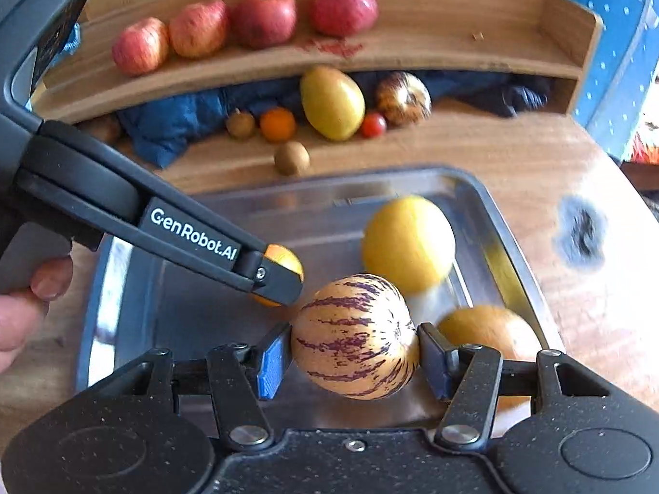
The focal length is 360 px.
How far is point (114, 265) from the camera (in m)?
0.227
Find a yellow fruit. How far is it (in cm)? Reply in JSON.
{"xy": [409, 243], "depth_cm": 19.9}
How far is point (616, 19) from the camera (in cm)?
31.2
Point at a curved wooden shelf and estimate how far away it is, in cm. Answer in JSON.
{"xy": [447, 43], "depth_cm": 32.8}
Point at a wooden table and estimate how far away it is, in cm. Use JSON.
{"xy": [591, 335], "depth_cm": 20.7}
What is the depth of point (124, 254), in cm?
23.9
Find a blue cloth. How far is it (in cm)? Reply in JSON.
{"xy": [172, 125], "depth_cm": 30.2}
